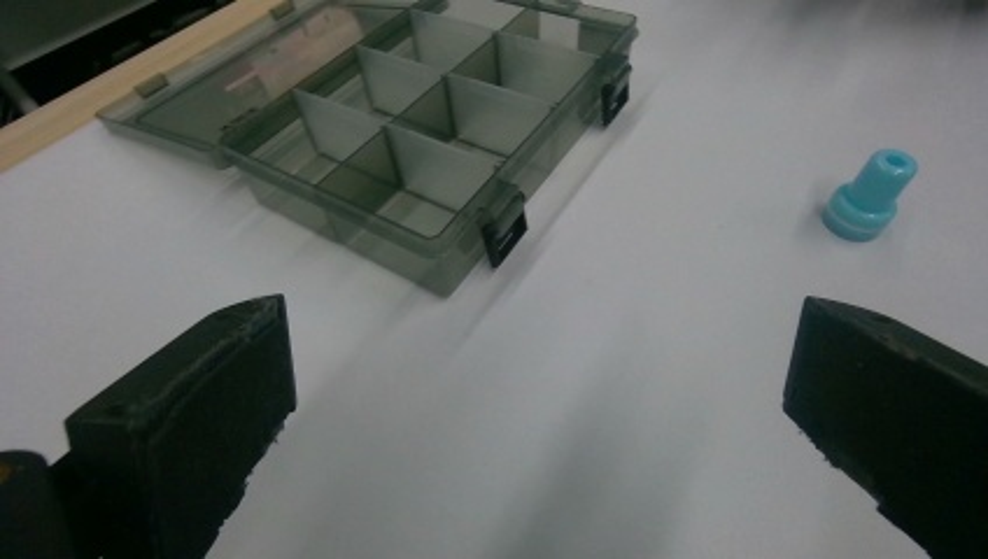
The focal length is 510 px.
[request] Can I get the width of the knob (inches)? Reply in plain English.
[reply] About 1 inch across.
